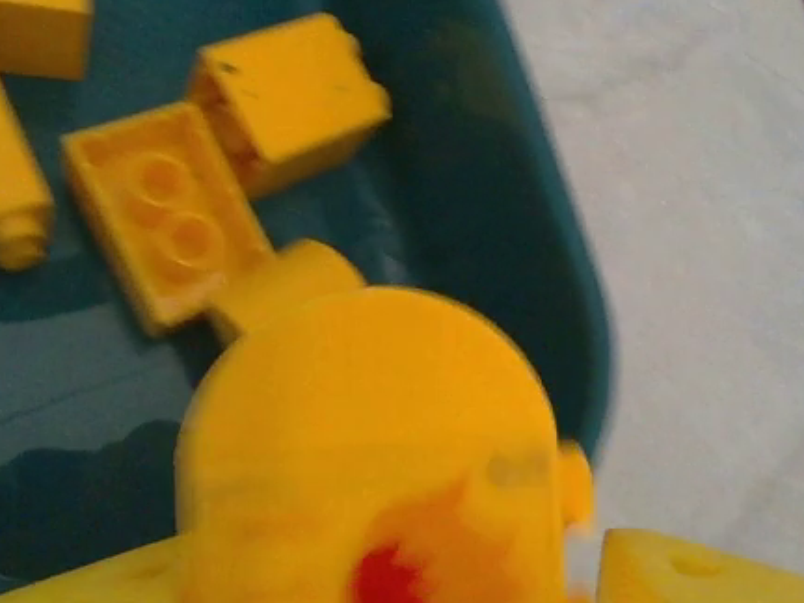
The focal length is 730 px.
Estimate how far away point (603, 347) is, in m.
0.168
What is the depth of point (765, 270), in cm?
30.5
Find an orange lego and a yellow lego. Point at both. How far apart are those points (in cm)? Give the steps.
Orange lego: pixel (168, 211), depth ≈ 17.1 cm
Yellow lego: pixel (287, 99), depth ≈ 18.3 cm
Difference in the image plane ≈ 3.9 cm
Depth difference = 18.3 − 17.1 = 1.2 cm
Distance = √(difference in the image plane² + depth difference²) = √(3.9² + 1.2²) = 4.1 cm
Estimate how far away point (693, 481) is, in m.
0.258
